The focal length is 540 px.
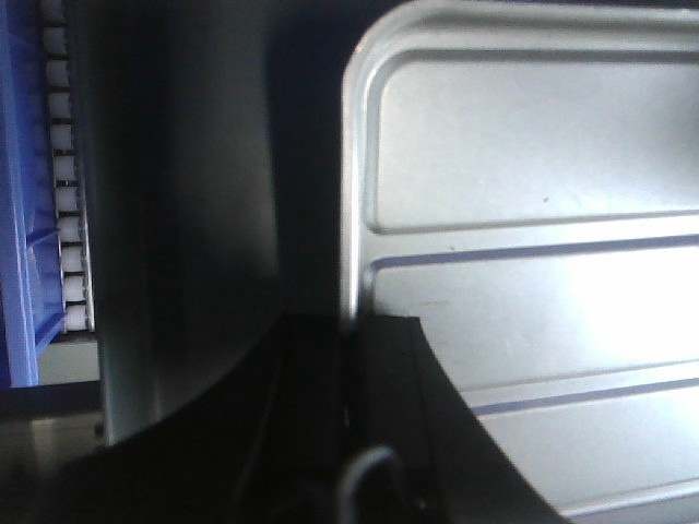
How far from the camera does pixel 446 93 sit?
0.398 feet

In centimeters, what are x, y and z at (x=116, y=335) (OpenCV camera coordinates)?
(-5.1, 2.2, 12.7)

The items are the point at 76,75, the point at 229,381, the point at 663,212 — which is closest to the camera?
the point at 229,381

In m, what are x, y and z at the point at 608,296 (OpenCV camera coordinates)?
(0.069, 0.015, 0.139)

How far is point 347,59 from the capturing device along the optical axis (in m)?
0.123

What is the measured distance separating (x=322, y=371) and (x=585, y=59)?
0.093 metres

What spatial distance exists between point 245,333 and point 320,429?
0.053 m

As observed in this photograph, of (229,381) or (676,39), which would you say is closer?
(229,381)

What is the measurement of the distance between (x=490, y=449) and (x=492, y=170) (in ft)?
0.225

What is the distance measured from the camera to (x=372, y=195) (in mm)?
123

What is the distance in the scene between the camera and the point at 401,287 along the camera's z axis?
128 mm

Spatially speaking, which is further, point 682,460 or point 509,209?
point 682,460

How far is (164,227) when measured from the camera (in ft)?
0.408

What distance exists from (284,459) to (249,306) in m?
0.058

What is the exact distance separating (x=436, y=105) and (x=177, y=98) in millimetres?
57

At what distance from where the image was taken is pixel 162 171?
0.122m

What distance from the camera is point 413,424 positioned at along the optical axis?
8.2cm

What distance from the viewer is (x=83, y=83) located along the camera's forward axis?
11.3 centimetres

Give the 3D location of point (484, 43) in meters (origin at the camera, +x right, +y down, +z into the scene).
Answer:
(0.032, -0.043, 0.120)

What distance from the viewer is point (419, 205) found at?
0.125 m

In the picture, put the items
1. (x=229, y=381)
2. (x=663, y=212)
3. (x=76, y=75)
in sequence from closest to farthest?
(x=229, y=381), (x=76, y=75), (x=663, y=212)

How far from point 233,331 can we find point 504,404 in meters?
0.072
